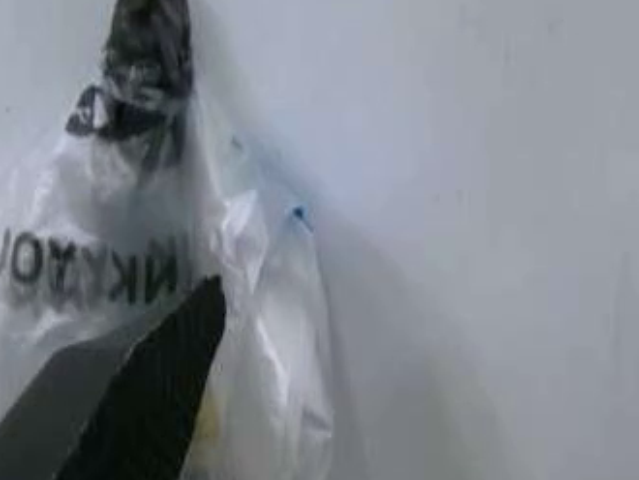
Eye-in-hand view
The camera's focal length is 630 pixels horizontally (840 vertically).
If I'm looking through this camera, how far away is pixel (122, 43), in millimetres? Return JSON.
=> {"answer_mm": 499}
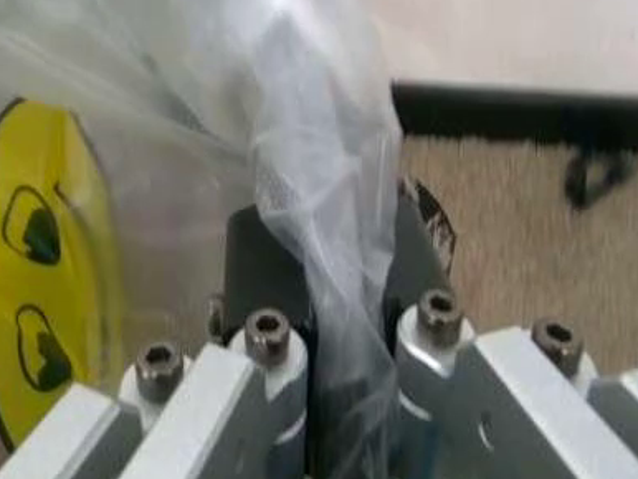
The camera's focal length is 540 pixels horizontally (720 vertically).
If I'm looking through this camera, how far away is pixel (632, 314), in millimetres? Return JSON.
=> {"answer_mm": 480}
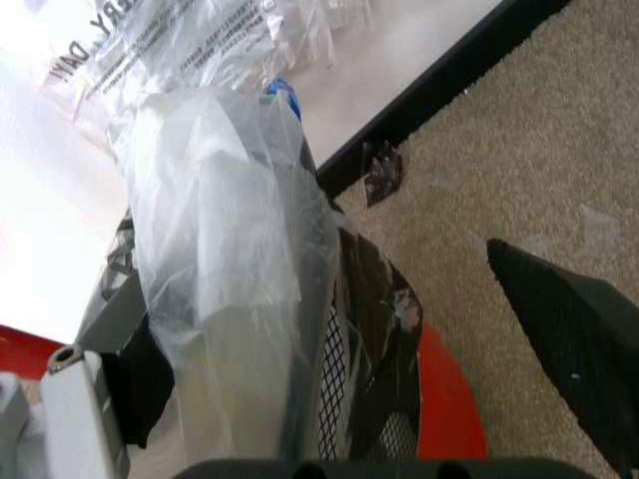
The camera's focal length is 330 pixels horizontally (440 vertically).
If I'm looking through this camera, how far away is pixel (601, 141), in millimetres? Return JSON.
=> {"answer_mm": 292}
